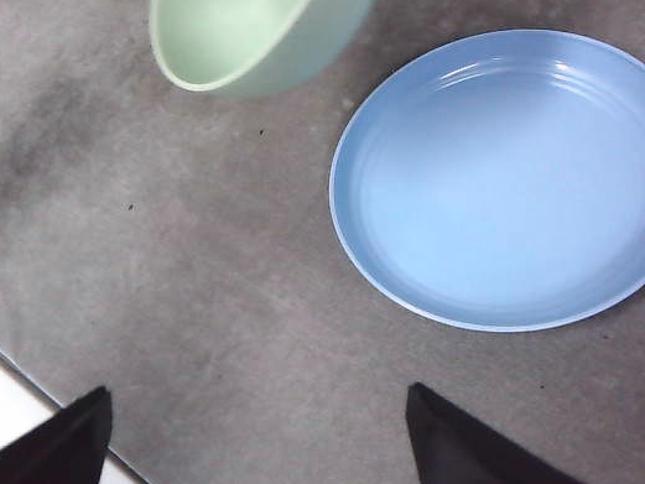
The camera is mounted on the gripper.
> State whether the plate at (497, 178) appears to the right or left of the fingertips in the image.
Right.
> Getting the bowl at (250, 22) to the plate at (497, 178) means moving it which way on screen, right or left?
Right.
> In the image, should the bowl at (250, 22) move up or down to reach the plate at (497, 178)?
Down.
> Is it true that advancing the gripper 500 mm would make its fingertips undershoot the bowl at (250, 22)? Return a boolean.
False
